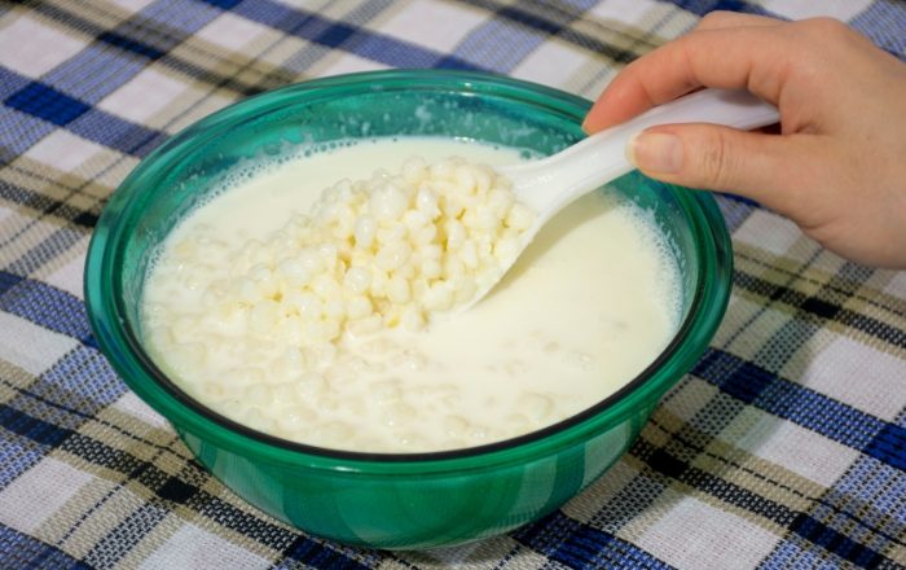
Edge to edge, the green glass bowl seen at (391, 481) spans 7.4 inches.
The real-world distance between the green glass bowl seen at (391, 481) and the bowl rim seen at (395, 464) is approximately 0.3 inches.
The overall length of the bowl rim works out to 7.9 inches.
